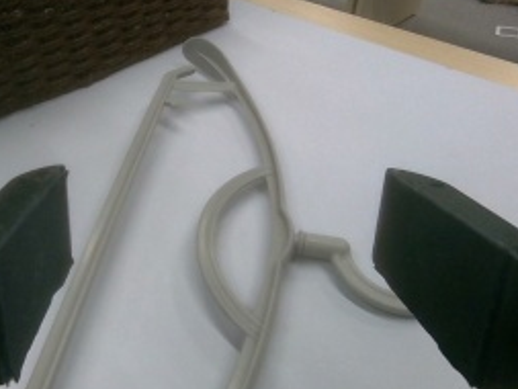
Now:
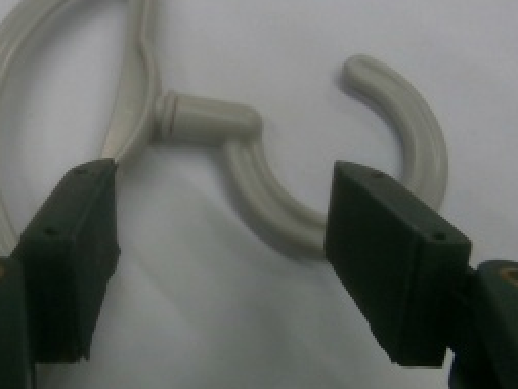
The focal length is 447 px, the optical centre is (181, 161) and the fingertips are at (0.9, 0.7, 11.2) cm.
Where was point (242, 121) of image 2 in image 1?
[339, 245]
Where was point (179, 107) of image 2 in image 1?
[306, 238]
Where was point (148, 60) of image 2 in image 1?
[286, 216]
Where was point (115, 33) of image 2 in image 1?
[261, 208]
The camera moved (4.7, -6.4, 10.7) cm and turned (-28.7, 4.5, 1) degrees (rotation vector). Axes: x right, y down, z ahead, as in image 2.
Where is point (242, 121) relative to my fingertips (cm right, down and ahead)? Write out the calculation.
Match in image 1: (339, 245)
Lens distortion: small
Corrected for the turn = (339, 245) rotated by (28.7, -4.5, -1) degrees = (304, 13)
Parallax in y = 13 - 121 = -108 px
Pixels from centre = 13 - 161 = -148 px
Depth = (focal length × move down - pixels from centre × move ahead) / parallax = (447 × (-6.4) - (-148) × 10.7) / (-108) = (-2860.8 - (-1583.6)) / (-108) = -1277.2 / (-108) = 11.8 cm
Right of the camera = (x - centre x) × depth / focal length = (242 - 181) × 11.8 / 447 = 1.6 cm
Down from the camera = (y - centre y) × depth / focal length = (121 - 161) × 11.8 / 447 = -1.1 cm
From the fingertips = (right, down, depth) - fingertips = (1.6, -1.1, 11.8) - (0.9, 0.7, 11.2) = (0.7, -1.8, 0.6) cm
Would the fingertips close on that exact spot? maybe
